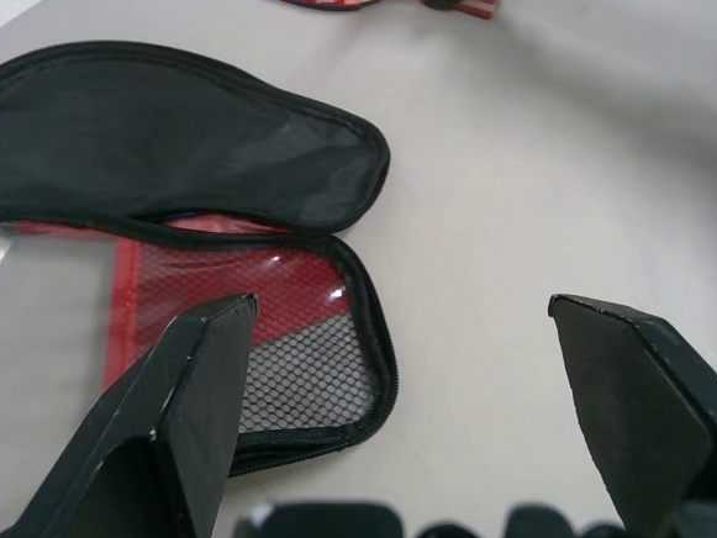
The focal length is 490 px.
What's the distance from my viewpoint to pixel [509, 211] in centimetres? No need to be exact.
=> 27
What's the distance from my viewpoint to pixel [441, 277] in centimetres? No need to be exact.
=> 25
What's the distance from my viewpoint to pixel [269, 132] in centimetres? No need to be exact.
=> 30
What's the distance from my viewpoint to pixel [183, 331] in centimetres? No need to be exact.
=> 8
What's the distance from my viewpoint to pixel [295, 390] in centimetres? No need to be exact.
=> 20
